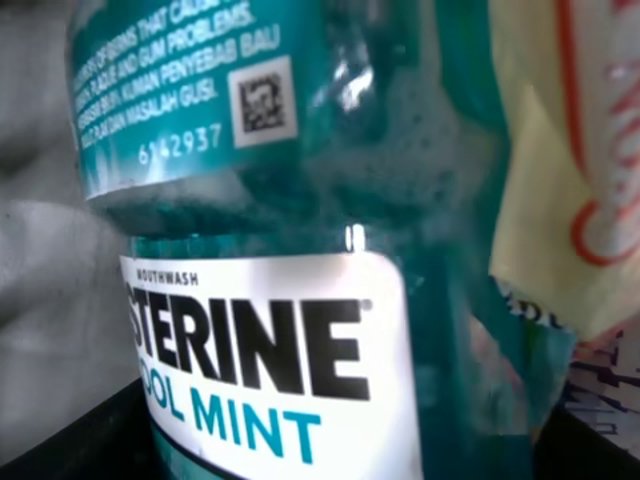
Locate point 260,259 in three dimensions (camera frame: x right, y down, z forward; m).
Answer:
(-0.007, 0.002, 0.054)

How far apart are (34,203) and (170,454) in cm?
6.2

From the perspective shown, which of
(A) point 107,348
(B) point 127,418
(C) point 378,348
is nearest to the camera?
(C) point 378,348

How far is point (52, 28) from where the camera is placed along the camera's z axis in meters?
0.087

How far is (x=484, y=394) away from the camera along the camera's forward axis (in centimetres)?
5.6

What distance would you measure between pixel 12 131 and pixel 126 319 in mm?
46

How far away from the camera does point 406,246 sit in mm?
53

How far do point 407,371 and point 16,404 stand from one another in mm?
94

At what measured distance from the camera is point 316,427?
0.054m

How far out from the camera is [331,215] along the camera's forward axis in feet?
0.178

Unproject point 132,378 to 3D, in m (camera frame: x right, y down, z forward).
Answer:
(-0.043, 0.031, 0.098)

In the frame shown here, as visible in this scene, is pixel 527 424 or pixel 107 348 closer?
pixel 527 424

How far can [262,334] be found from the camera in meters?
0.055

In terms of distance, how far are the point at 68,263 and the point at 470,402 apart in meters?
0.085

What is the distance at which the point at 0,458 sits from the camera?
3.90 inches

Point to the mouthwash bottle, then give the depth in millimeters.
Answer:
(295, 268), 53 millimeters

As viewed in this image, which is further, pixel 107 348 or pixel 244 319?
pixel 107 348

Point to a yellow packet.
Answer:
(614, 160)

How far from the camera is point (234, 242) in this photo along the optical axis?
0.180ft
